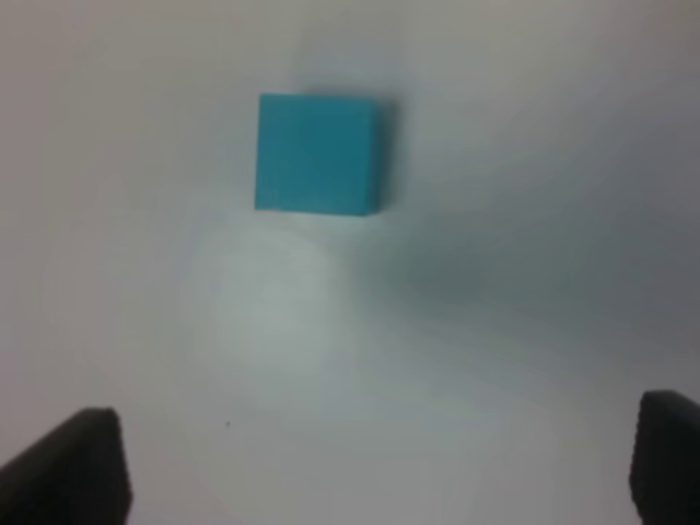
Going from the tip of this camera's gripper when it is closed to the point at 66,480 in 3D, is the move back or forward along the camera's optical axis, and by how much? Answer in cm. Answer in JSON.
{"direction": "back", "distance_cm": 2.2}

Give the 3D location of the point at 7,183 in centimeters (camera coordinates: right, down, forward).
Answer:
(-14.1, -3.3, 27.5)

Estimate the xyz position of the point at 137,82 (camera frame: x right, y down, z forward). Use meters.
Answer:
(-0.086, -0.072, 0.268)

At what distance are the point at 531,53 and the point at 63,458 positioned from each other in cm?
21.7

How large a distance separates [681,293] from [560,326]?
1.81 inches

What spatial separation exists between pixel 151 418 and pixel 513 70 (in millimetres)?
199

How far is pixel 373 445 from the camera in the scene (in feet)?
0.880

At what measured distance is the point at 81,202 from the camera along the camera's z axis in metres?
0.273

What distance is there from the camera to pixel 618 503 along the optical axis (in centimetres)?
26.1

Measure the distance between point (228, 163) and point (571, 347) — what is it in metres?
0.153

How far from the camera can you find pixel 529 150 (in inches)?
10.03

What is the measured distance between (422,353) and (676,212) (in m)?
0.109

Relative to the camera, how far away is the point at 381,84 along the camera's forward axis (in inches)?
10.22

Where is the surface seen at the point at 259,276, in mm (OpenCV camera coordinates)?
(-37, 5, 268)

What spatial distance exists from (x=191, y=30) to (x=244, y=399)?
0.488ft

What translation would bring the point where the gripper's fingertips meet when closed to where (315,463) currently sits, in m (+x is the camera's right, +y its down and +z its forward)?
(-0.017, 0.051, 0.151)

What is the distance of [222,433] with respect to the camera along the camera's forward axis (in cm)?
27.3

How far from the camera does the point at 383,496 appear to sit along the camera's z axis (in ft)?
0.882

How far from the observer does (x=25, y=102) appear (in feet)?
0.892

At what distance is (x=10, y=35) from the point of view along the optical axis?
270 mm

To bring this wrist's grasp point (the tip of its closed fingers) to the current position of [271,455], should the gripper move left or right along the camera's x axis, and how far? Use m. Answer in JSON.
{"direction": "left", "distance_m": 0.035}

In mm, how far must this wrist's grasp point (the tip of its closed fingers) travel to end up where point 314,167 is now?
126
